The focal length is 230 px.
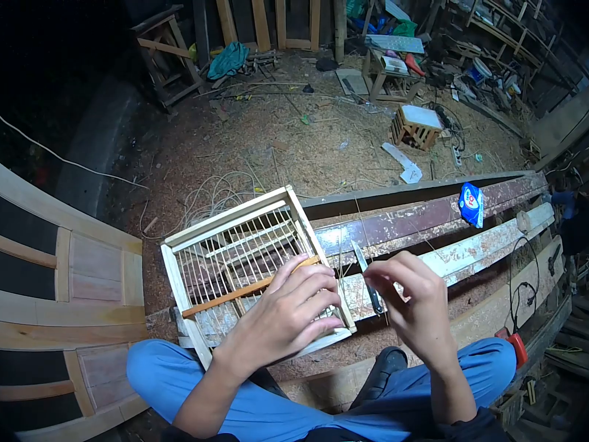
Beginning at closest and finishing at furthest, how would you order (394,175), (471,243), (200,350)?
(200,350) → (471,243) → (394,175)

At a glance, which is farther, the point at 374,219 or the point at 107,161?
the point at 107,161

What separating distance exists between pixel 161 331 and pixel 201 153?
120.4cm

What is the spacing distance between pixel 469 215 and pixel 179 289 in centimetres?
89.9

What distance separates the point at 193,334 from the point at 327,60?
2284mm

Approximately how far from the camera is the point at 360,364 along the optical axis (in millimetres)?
553

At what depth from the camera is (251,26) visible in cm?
160.4

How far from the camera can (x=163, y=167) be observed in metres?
1.410

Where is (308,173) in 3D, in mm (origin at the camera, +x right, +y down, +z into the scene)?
(84, -286, 1349)

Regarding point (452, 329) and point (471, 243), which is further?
point (471, 243)

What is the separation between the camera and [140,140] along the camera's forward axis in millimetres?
1569

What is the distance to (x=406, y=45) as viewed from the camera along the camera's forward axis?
1579mm

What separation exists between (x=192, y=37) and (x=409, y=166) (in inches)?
94.51

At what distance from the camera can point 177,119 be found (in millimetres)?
1590

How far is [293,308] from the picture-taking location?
0.214 m

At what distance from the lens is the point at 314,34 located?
1.666 meters

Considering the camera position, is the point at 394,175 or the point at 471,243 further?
the point at 394,175

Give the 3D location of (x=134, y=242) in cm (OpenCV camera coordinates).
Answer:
(-99.8, 13.2, 115.3)

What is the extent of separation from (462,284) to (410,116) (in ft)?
3.439

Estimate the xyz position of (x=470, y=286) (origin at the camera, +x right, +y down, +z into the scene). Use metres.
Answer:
(0.981, 0.359, 0.934)

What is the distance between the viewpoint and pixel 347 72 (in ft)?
5.501

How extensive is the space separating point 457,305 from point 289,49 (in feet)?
8.031

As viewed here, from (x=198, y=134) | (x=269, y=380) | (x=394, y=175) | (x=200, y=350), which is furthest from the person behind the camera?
(x=198, y=134)
